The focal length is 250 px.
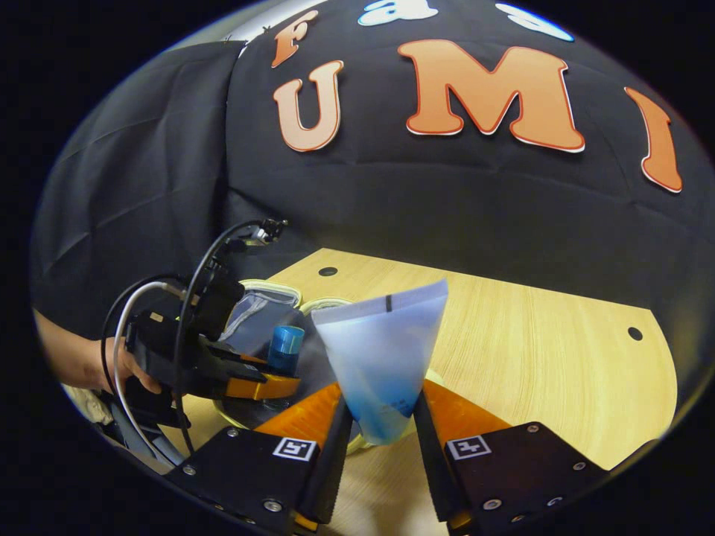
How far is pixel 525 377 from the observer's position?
274mm

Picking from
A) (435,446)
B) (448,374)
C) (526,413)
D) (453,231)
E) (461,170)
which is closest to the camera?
(435,446)

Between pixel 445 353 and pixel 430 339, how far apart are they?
0.331 m

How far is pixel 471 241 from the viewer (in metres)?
0.509

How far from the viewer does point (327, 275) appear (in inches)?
25.51

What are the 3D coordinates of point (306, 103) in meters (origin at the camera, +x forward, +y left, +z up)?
(0.499, 0.156, 0.519)

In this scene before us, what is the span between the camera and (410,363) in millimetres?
86

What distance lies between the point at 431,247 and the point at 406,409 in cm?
52.7

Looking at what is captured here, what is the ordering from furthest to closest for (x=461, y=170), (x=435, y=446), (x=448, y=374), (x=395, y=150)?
1. (x=395, y=150)
2. (x=461, y=170)
3. (x=448, y=374)
4. (x=435, y=446)

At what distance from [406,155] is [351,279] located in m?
0.370

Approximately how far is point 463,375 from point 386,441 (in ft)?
0.834

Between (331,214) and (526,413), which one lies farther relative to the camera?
(331,214)

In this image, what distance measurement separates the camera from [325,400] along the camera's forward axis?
0.110 m

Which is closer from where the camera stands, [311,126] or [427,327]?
[427,327]

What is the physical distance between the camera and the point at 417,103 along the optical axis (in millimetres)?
373

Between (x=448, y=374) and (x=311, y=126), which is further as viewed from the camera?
(x=311, y=126)

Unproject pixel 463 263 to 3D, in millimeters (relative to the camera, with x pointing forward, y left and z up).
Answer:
(557, -266, 15)

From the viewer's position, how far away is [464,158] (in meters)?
0.400

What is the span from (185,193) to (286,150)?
403mm

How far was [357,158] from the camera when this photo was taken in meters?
0.530

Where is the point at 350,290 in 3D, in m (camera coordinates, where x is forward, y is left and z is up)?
(0.574, 0.018, -0.062)

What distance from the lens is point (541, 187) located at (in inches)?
13.35

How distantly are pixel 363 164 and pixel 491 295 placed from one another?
1.531 ft
